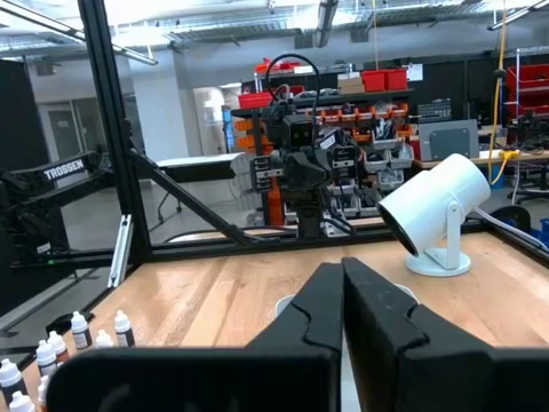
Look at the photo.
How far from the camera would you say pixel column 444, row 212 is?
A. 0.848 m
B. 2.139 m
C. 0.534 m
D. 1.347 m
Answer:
C
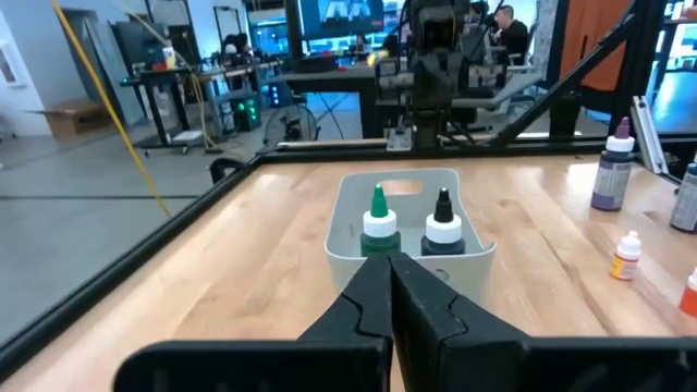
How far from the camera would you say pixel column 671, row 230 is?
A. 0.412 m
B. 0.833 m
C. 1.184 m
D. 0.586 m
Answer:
A
